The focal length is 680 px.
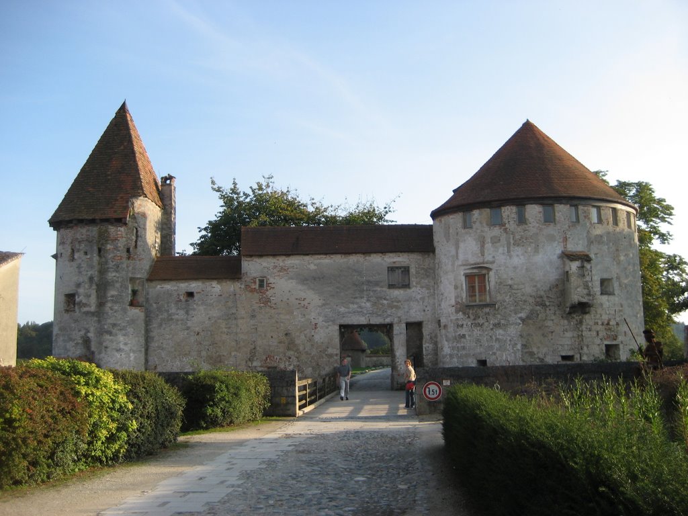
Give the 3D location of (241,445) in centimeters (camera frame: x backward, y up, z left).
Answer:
(-1451, -397, 217)

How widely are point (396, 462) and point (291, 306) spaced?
2132 cm

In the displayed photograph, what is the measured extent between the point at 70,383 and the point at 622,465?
874cm

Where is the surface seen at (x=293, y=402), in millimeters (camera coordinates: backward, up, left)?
(-21031, -4428, 1538)

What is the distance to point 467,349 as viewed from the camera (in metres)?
30.8

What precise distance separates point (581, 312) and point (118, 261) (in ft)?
71.2

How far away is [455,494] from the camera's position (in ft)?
31.7

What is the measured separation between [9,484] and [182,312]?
24727mm

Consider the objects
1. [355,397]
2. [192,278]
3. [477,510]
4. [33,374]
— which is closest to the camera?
[477,510]

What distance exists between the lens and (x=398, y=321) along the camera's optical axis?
33375 millimetres

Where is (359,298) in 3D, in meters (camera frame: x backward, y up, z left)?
(-33.50, -1.99, -0.77)

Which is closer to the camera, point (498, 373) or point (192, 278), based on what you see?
point (498, 373)

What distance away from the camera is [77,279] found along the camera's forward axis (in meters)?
33.2

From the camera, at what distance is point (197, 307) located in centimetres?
3372

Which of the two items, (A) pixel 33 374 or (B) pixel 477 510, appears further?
(A) pixel 33 374

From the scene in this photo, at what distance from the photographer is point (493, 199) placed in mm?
30859

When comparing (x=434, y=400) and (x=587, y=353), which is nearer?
(x=434, y=400)

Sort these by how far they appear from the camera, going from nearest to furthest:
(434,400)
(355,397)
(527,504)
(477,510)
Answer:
(527,504) < (477,510) < (434,400) < (355,397)

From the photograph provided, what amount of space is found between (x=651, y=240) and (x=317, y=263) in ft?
64.0

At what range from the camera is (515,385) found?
1958 centimetres

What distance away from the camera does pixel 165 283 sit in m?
34.0

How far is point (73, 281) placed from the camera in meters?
33.2

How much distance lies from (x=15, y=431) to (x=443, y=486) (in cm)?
611
